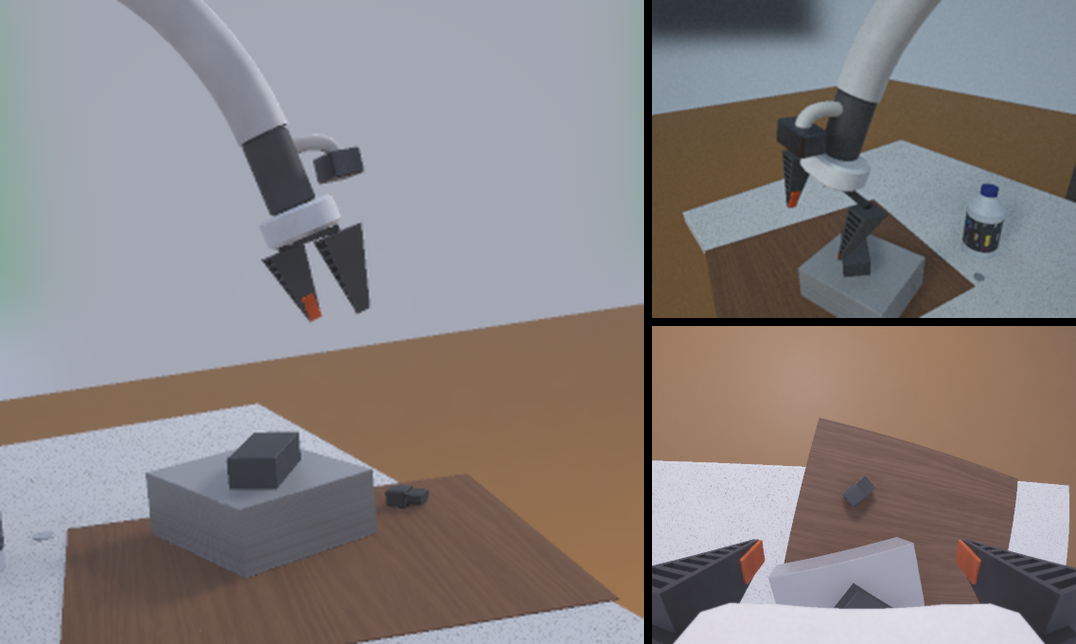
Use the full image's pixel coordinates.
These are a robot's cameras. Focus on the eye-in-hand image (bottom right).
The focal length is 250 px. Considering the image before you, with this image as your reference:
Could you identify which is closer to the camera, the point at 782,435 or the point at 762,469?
the point at 762,469

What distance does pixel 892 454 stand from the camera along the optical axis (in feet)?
0.998

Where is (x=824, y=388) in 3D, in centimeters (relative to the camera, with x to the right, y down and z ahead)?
(-17.8, -44.2, 105.9)

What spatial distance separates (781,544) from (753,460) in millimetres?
815

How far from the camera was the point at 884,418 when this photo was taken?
3.607 ft

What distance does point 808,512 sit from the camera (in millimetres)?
278

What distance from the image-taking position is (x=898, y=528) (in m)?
0.297

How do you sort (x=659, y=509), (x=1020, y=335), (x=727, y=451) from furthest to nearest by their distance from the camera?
1. (x=1020, y=335)
2. (x=727, y=451)
3. (x=659, y=509)

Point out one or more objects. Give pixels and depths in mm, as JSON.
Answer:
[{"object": "box", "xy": [845, 568], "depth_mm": 226}, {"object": "plug", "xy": [858, 492], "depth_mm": 276}]

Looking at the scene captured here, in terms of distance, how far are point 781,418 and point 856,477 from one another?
2.786ft

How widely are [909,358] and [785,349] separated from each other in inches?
25.36

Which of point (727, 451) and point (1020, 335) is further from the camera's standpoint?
point (1020, 335)

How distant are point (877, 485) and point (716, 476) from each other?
0.658 ft

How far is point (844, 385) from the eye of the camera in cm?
107.9

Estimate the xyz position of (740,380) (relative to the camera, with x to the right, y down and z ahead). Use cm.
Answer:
(-58.2, -49.7, 98.6)

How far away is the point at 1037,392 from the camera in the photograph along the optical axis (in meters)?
1.353

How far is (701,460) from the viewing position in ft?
3.028

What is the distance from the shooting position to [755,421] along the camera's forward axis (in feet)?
3.236
